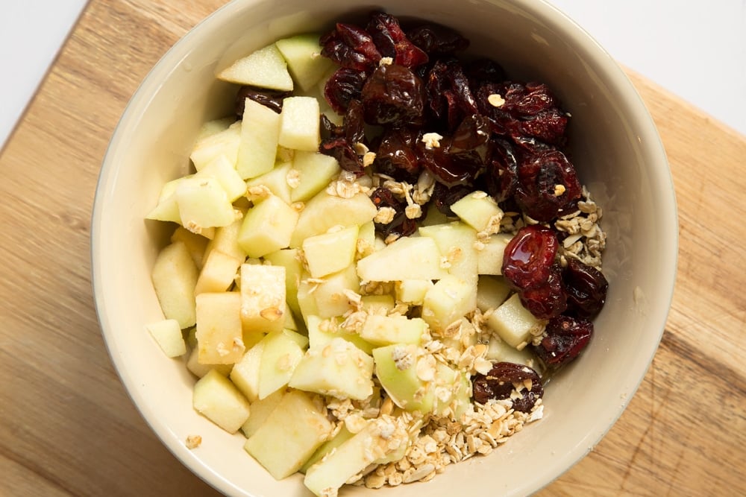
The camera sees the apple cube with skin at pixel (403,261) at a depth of 23 centimetres.
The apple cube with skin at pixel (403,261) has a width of 1 centimetre.
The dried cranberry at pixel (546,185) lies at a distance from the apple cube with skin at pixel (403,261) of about 4 centimetres.
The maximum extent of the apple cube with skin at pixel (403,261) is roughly 2 centimetres.
